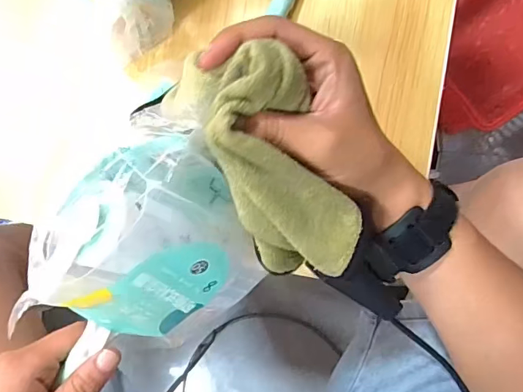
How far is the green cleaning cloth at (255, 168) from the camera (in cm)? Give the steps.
Edges: (195, 53), (340, 274)
Actual size ≈ 14.3 cm
Size in pixels = √((340 − 195)² + (274 − 53)²) = 264 px
Focal length ≈ 460 px
Depth = focal length × actual size ÷ size in pixels = 460 × 14.3 ÷ 264 = 24.9 cm
